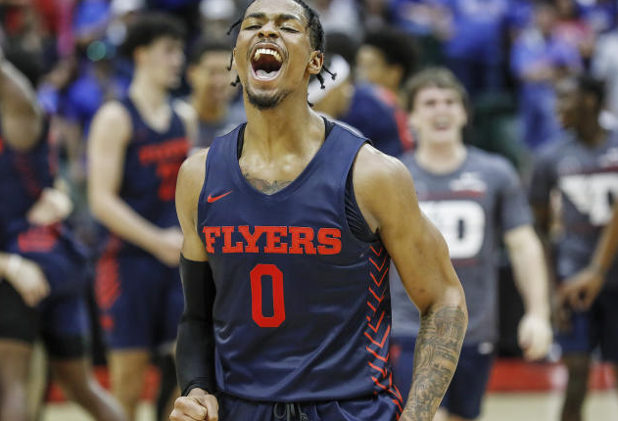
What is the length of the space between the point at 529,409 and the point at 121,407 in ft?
21.9

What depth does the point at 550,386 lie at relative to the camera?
21.7 m

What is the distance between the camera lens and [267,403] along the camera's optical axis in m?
6.93

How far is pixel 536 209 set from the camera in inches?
591

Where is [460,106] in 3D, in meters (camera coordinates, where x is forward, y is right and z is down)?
(11.90, 0.71, -0.49)

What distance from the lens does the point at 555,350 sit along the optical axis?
72.8 ft

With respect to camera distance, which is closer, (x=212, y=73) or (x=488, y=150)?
(x=212, y=73)

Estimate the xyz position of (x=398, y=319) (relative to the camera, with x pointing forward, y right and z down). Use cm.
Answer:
(1153, 40, 49)

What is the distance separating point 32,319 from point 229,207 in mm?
4787

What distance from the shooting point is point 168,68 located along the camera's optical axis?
14.0m

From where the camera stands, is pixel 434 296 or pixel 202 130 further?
pixel 202 130

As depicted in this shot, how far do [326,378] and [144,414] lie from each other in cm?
1223

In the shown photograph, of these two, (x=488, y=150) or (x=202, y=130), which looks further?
(x=488, y=150)

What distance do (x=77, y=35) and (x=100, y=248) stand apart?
11.1 m

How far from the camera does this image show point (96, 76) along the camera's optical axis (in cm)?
2474

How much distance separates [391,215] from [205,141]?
27.1 feet

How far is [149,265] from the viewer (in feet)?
45.1

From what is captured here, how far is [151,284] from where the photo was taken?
45.1 ft

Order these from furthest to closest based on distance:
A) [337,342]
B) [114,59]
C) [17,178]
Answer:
[114,59], [17,178], [337,342]

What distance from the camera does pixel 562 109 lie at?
1486 cm

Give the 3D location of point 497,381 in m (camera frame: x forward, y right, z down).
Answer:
(22.01, 1.63, 1.48)

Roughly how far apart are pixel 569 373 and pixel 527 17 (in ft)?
49.5

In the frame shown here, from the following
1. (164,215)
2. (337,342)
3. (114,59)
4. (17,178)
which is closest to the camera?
(337,342)
